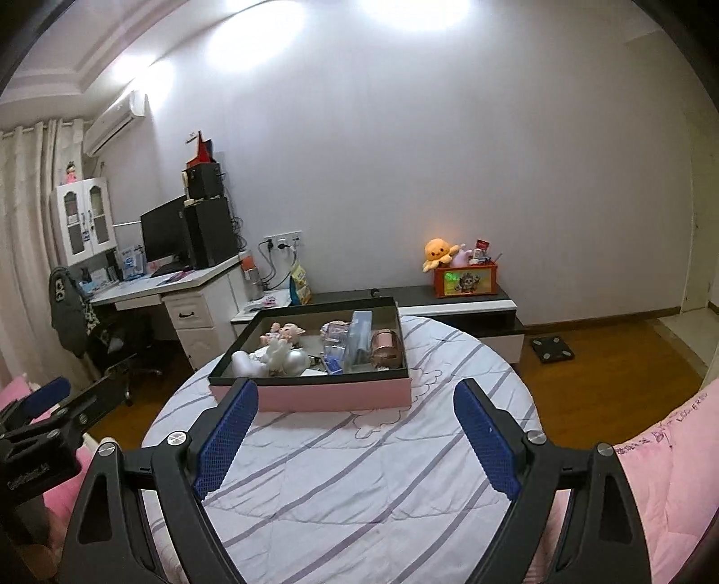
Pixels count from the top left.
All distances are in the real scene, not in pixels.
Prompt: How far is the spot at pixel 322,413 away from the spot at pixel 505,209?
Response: around 1.50 m

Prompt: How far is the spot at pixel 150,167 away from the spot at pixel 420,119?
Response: around 1.92 m

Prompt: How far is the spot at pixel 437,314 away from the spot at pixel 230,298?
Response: around 1.08 m

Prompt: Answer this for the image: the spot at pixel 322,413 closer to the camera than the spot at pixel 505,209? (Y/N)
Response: Y

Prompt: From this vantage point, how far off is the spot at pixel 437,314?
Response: around 1.23 m

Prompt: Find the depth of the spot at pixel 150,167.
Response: around 1.47 m

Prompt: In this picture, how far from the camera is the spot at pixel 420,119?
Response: around 1.20 m

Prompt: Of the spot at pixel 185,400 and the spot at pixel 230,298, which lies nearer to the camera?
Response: the spot at pixel 185,400

